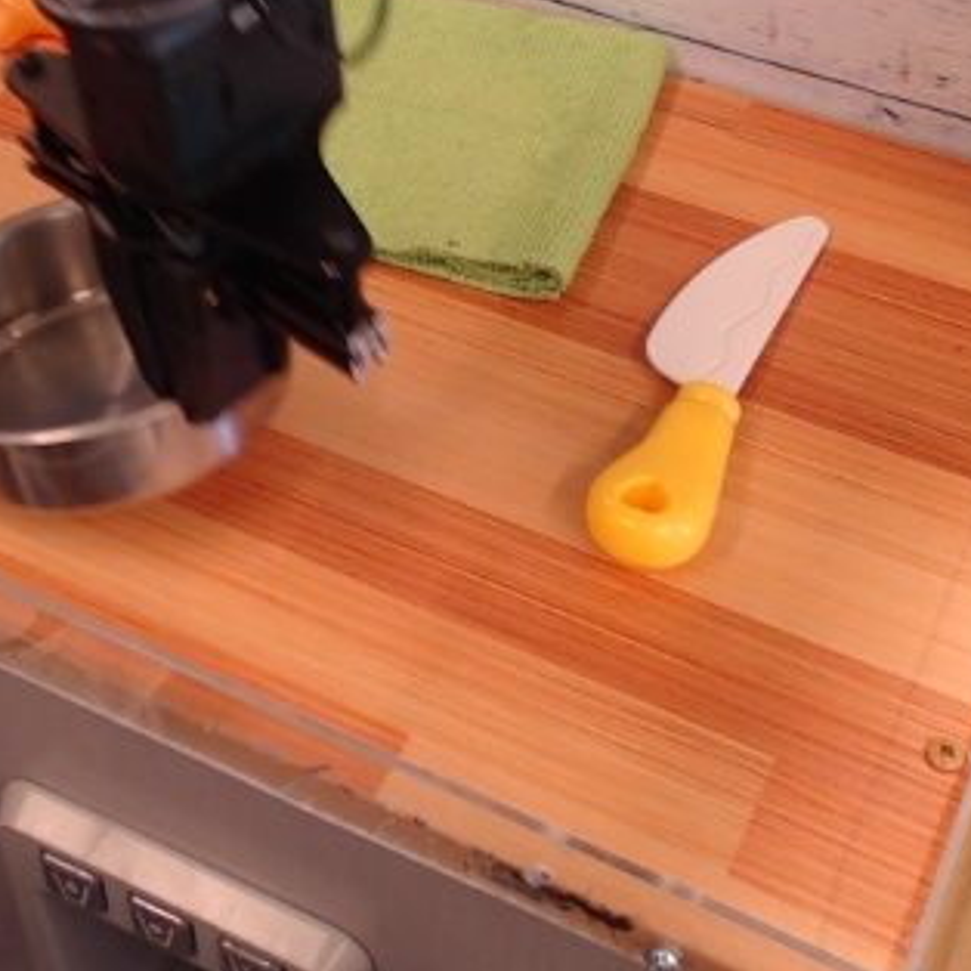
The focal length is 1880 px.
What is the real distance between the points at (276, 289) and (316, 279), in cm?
0.8
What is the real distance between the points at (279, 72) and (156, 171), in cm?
3.1
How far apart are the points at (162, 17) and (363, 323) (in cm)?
6.9
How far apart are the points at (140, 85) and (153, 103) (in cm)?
0.4
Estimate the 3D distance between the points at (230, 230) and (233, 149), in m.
0.019
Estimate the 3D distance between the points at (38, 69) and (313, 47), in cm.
6.5
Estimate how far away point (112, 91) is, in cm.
35.0
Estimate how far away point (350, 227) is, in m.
0.345
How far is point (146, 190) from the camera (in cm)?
36.0
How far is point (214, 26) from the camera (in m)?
0.343
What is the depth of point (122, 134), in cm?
35.7
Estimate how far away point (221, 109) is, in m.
0.354
